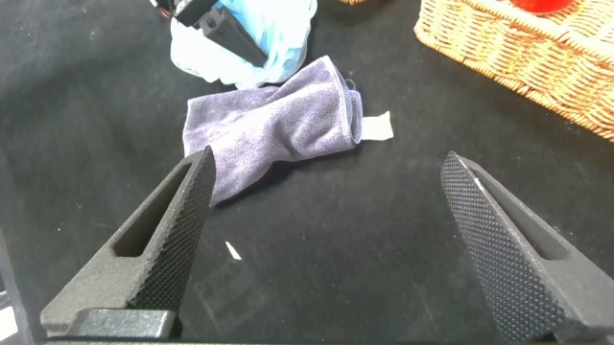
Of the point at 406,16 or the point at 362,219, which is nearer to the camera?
the point at 362,219

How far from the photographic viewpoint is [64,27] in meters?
0.48

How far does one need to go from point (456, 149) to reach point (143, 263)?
0.827ft

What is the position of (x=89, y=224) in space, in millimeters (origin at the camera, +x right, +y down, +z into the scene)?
(-217, 49, 311)

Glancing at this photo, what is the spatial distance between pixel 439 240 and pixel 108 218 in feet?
1.01

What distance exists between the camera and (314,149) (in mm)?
276

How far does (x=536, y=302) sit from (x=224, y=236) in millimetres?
242

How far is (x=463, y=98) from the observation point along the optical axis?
0.28 m

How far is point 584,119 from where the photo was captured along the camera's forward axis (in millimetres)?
240

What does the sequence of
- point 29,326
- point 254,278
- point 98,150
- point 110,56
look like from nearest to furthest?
point 254,278 < point 29,326 < point 98,150 < point 110,56

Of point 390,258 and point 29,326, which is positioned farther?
point 29,326

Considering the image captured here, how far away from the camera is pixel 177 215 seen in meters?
0.09

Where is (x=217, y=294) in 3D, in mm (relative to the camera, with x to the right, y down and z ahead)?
(-71, 97, 254)

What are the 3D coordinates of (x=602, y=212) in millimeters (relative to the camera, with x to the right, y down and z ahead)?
(210, 26, 217)

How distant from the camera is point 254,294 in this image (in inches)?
9.76

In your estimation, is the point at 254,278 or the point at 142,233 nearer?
the point at 142,233

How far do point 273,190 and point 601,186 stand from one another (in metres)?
0.25

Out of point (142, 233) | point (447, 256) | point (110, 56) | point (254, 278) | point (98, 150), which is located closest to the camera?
point (142, 233)

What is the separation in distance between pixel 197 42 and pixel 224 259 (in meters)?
0.22

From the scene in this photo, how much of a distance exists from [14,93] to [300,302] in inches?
19.46

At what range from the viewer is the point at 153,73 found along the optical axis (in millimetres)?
388

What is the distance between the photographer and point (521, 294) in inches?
2.86

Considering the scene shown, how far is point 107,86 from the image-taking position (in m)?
0.40
